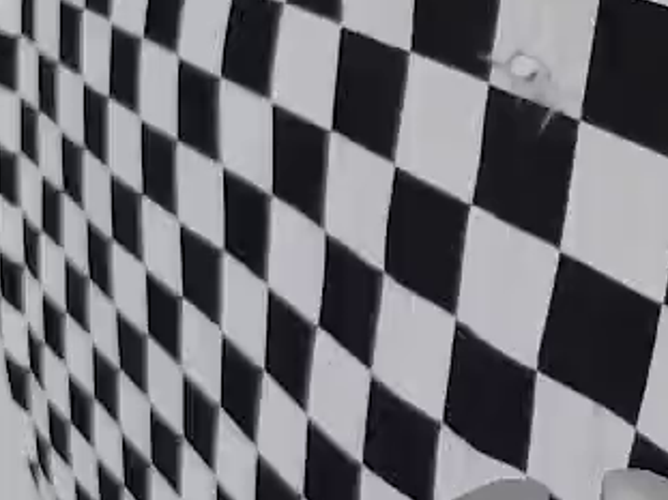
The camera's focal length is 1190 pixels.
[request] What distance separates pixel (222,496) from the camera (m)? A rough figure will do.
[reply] 0.29
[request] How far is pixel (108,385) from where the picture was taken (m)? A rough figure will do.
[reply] 0.35
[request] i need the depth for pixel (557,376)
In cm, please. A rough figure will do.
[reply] 18
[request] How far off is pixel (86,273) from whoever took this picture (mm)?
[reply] 344
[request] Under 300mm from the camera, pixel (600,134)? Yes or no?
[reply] yes
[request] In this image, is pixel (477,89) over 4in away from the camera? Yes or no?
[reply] yes
